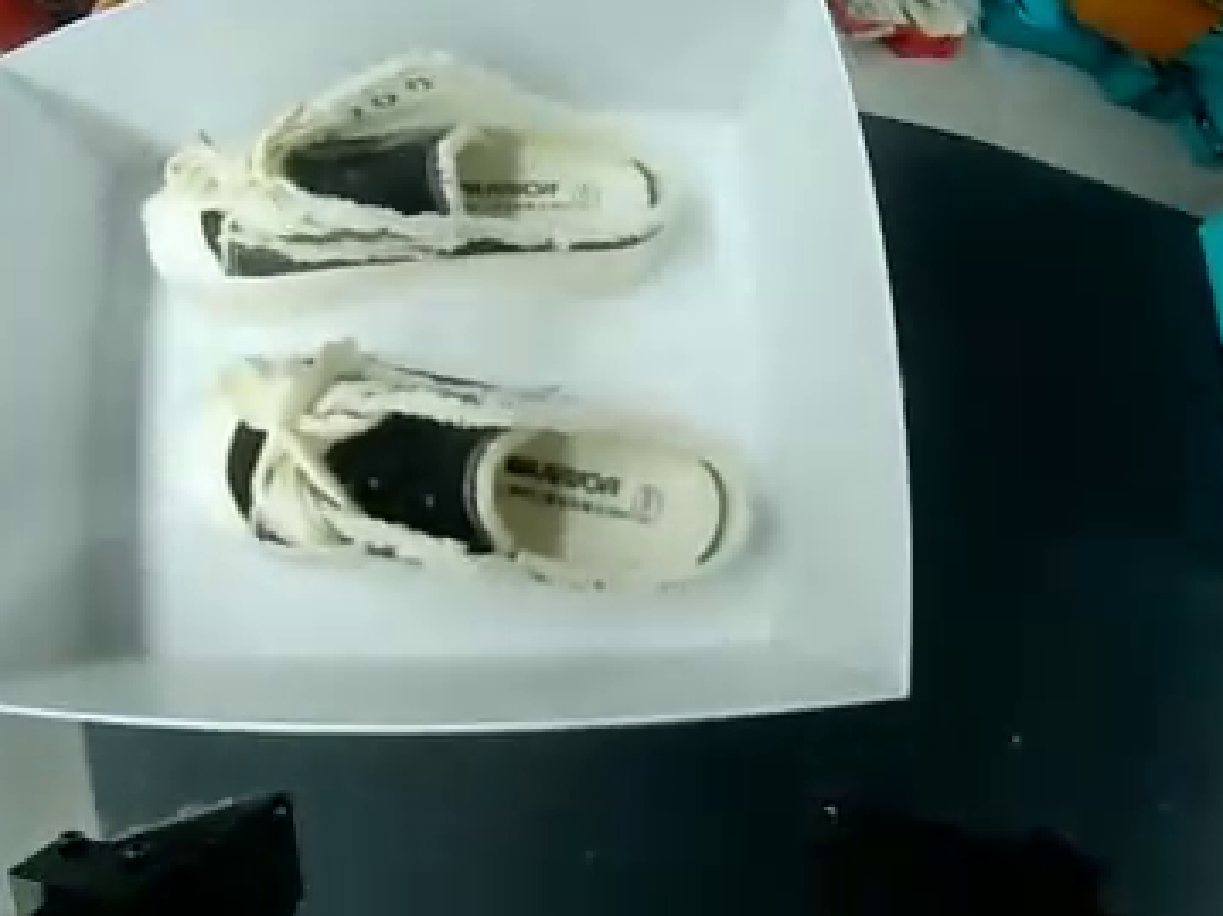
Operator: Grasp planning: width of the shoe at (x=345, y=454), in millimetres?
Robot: 65
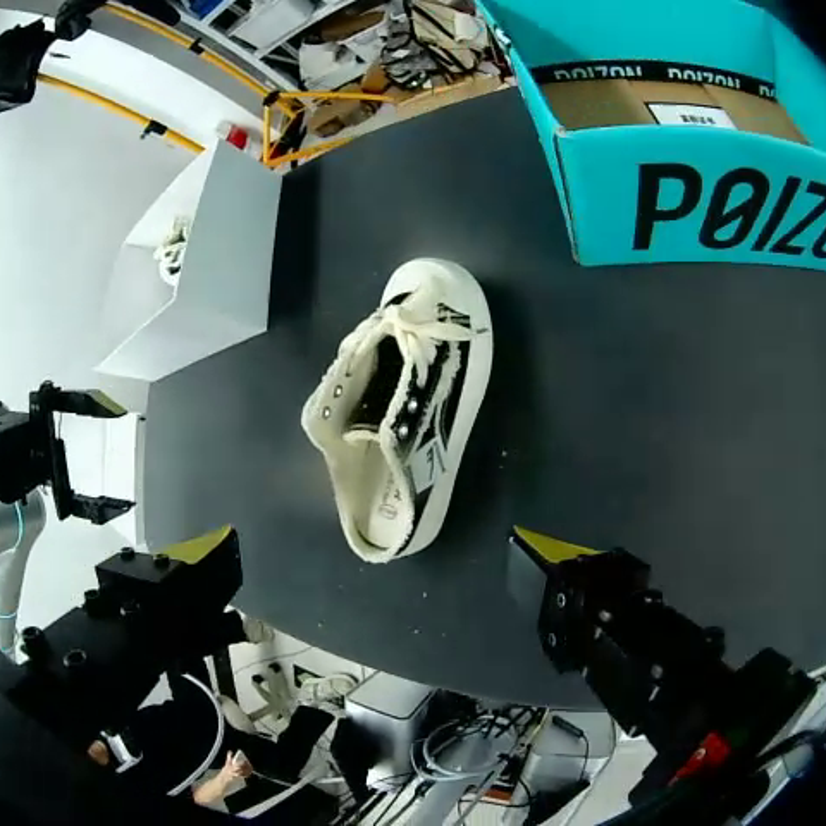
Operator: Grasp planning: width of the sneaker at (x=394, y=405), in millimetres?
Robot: 122
